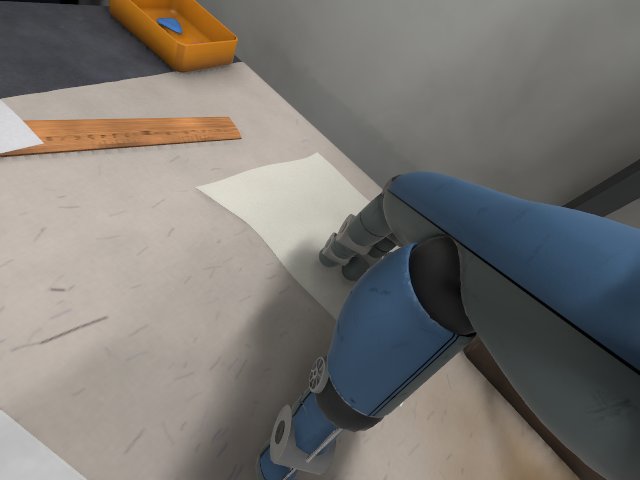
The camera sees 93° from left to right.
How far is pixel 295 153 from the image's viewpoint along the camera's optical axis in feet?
1.392

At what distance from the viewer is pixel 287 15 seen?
517 millimetres

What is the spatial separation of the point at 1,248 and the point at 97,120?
150 mm

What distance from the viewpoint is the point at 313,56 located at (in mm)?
528

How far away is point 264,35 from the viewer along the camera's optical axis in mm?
556

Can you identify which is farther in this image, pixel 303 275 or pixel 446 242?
pixel 303 275

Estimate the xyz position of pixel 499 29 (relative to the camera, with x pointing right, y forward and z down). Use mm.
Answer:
(227, 386, -266)

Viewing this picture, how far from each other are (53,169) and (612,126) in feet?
1.975

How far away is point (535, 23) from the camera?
1.202 ft

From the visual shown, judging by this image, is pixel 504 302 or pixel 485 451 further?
pixel 485 451

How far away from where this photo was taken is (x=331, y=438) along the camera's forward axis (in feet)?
0.495

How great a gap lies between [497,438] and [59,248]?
435 millimetres

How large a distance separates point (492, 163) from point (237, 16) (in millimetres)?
522

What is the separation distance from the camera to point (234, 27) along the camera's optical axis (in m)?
0.580

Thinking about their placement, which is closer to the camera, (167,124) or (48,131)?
(48,131)

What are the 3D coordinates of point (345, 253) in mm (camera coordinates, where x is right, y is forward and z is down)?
(23, 275, 12)

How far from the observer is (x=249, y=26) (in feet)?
1.848

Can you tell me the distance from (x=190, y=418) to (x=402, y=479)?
177 mm

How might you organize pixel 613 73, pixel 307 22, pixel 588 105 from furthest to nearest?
pixel 307 22
pixel 588 105
pixel 613 73

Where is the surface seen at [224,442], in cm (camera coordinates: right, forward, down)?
(-6.5, 20.8, 13.8)

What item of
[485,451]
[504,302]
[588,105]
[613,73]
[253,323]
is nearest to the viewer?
[504,302]

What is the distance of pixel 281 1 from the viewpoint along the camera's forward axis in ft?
1.675

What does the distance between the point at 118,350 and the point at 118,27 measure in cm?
42.2
